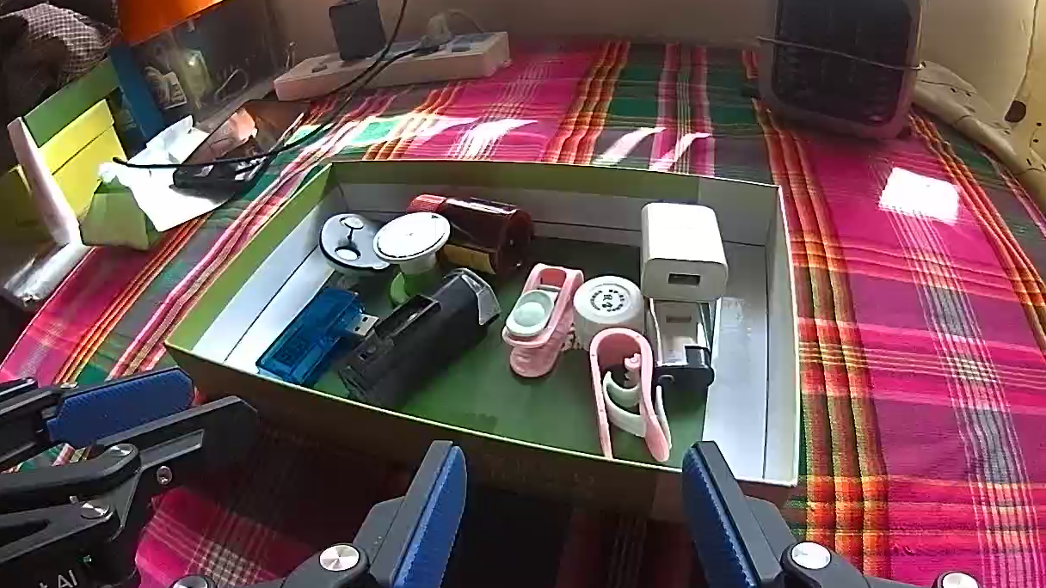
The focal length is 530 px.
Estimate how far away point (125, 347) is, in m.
0.235
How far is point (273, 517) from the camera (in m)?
0.164
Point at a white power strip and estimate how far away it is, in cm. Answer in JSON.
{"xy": [469, 57], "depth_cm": 43.6}
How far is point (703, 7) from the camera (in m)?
0.464
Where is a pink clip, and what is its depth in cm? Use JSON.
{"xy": [536, 332], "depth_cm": 18.7}
